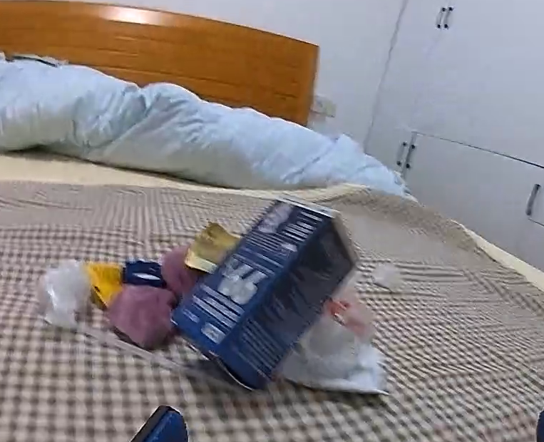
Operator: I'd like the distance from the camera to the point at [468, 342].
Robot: Approximately 18.5 in.
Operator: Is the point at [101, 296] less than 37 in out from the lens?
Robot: Yes.
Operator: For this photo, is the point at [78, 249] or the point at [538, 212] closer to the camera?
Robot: The point at [78, 249], it seems.
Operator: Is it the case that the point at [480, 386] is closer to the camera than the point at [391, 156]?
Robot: Yes.
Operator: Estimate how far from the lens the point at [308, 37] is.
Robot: The point at [308, 37] sits about 88.9 in away.
